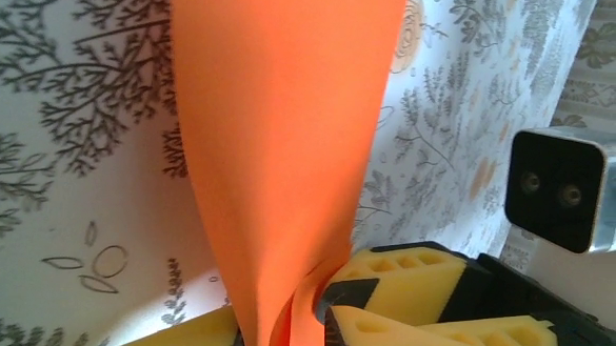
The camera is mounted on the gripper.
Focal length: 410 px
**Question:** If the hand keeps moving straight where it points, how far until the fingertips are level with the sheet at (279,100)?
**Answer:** 2.0 centimeters

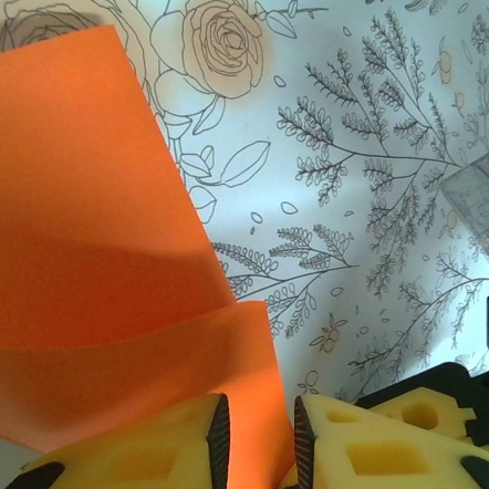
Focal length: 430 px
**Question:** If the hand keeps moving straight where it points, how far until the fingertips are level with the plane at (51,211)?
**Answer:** 1.0 centimeters

